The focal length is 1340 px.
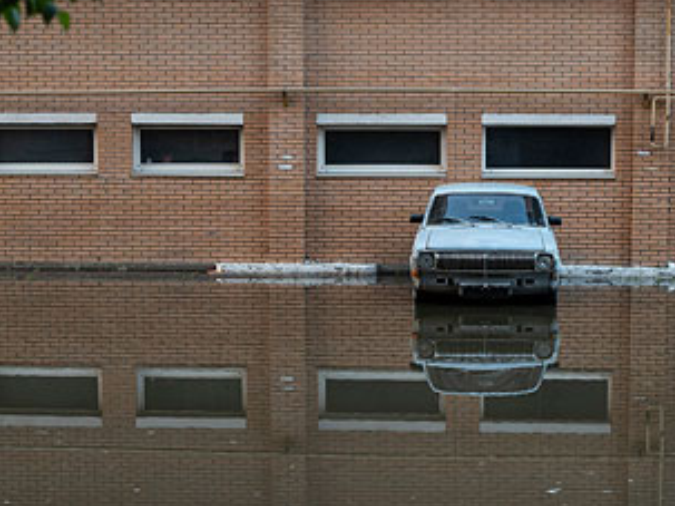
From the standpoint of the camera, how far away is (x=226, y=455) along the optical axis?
8.37 metres

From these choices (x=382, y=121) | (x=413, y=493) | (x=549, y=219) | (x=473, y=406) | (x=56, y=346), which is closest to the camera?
(x=413, y=493)

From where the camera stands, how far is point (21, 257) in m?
21.3

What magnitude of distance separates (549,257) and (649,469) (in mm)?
7803

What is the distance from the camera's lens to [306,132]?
807 inches

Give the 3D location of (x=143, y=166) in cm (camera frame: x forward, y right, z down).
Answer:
(2110, -296, -133)

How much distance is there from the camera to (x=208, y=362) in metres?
11.8

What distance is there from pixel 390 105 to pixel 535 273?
5727 millimetres

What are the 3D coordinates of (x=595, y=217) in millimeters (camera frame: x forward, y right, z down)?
(20015, 3906, -546)

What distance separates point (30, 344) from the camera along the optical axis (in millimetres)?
12938

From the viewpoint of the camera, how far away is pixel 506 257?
15.5 m

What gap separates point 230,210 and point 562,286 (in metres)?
5.34

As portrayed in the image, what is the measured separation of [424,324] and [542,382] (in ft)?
13.1

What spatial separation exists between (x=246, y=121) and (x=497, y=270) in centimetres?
653

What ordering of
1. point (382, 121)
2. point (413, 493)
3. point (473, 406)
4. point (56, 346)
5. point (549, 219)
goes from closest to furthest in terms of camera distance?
point (413, 493), point (473, 406), point (56, 346), point (549, 219), point (382, 121)

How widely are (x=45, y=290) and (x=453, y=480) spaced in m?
11.3

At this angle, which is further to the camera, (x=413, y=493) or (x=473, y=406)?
(x=473, y=406)

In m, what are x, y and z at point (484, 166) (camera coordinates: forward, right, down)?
(20.24, 2.23, -1.32)

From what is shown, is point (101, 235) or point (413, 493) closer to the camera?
point (413, 493)

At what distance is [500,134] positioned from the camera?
20278 millimetres

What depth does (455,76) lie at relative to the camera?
20194 mm

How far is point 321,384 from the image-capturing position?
35.0 feet

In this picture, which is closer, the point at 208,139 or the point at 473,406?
the point at 473,406
